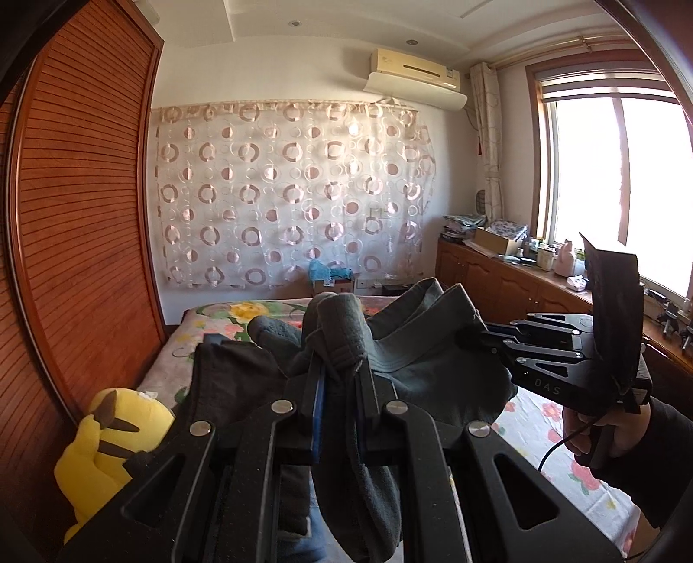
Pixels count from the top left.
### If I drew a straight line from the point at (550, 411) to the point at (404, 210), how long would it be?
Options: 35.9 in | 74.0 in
74.0 in

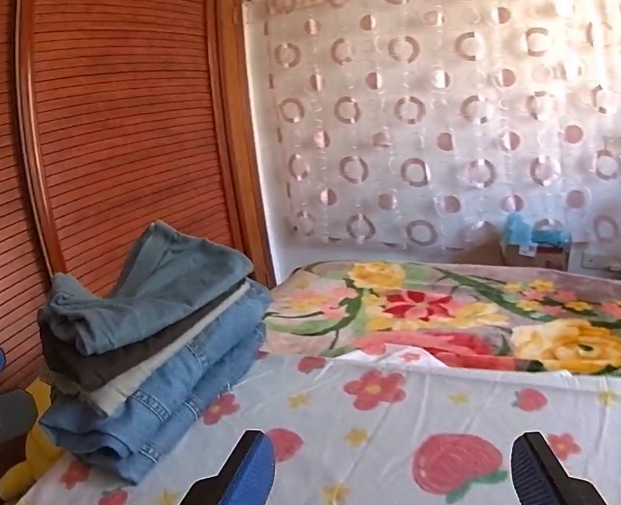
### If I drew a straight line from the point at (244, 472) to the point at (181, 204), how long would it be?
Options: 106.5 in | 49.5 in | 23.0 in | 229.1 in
49.5 in

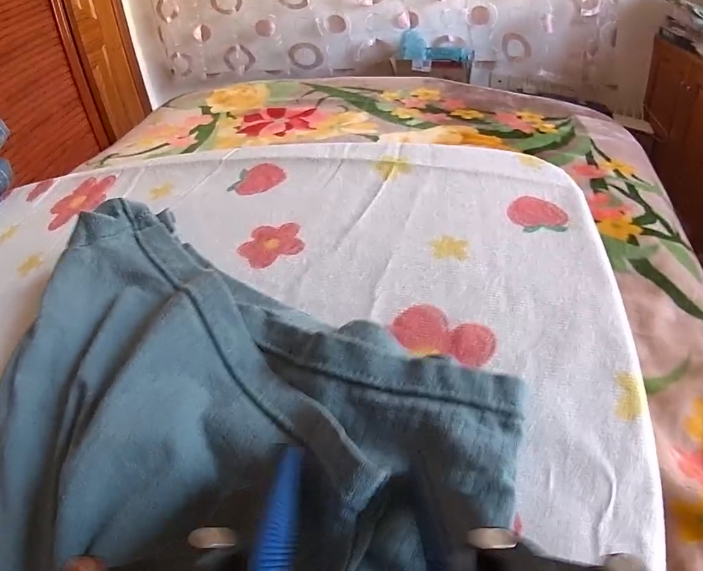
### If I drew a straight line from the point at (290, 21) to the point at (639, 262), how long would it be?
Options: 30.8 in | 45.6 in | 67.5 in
67.5 in

